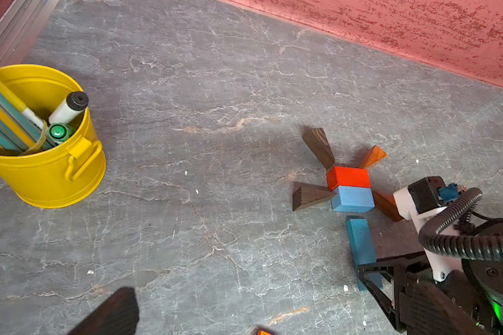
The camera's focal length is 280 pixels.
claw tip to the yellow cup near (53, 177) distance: 26.4cm.
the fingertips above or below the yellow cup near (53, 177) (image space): Below.
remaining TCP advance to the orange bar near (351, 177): 30.1cm.
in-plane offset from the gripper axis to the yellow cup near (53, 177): Left 20.5cm, down 5.9cm.
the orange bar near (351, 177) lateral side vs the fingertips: Right.
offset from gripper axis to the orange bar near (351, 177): Right 11.8cm, down 15.7cm.
